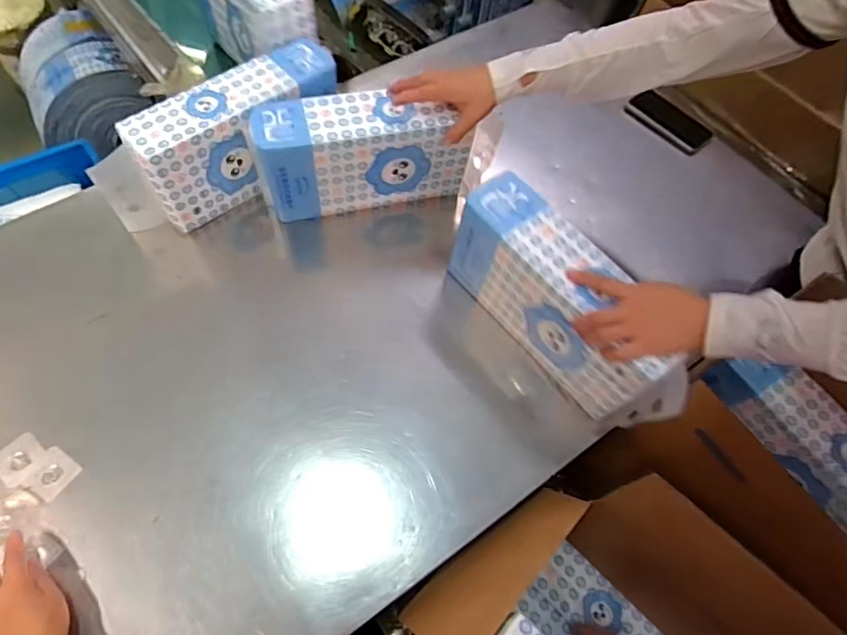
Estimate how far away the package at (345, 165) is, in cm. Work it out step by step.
Opposite edges: (258, 180), (468, 145)
True span: about 33.4 cm
Span in the image = sqrt((468 - 258)^2 + (180 - 145)^2) = 213 px
Focal length: about 490 px
Depth = focal length * true span / span in the image = 490 * 33.4 / 213 = 76.8 cm
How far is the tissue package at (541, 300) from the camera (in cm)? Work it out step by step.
Opposite edges: (466, 198), (677, 415)
True span: about 41.1 cm
Span in the image = sqrt((677 - 466)^2 + (415 - 198)^2) = 303 px
Depth = focal length * true span / span in the image = 490 * 41.1 / 303 = 66.5 cm
